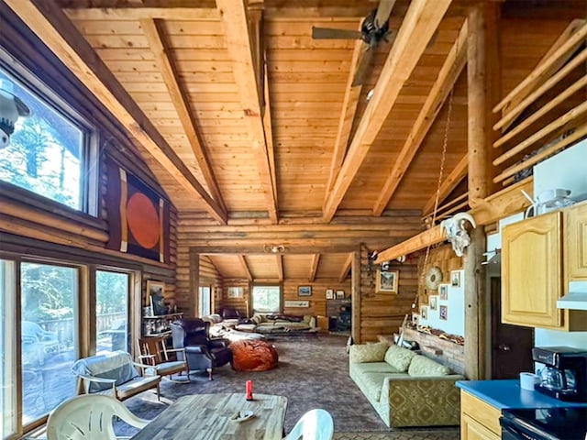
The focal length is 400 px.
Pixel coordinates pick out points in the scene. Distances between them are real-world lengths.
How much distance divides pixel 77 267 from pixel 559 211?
4.99 meters

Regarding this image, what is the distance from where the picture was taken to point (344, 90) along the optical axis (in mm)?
4988

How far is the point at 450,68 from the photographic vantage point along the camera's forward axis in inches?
185

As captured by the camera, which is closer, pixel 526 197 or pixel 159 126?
pixel 526 197

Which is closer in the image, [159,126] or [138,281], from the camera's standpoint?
[159,126]

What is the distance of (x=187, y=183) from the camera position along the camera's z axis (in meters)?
5.57

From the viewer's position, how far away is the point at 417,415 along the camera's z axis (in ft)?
14.5

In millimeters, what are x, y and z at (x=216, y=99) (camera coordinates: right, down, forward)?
(-989, -1558, 5141)

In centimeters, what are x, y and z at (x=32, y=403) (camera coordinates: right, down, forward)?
(-260, 183, 397)

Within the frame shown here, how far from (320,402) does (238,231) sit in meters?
4.29

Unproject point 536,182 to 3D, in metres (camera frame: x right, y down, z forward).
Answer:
(1.87, -0.29, 3.07)

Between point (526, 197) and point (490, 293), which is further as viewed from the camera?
point (490, 293)

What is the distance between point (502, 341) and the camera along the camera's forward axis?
463cm

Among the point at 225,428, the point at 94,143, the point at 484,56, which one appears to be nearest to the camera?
the point at 225,428

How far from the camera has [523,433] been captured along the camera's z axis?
85.0 inches

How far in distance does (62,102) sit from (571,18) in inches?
222

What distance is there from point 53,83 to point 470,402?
16.0ft

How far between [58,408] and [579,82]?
404 centimetres

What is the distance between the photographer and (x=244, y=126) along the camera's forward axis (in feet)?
18.7

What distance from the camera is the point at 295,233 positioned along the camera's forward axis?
342 inches

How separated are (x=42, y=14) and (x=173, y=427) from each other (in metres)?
2.71

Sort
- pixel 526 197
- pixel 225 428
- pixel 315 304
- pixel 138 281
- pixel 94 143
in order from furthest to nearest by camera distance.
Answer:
pixel 315 304 > pixel 138 281 > pixel 94 143 > pixel 526 197 > pixel 225 428

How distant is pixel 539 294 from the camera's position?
2.47 metres
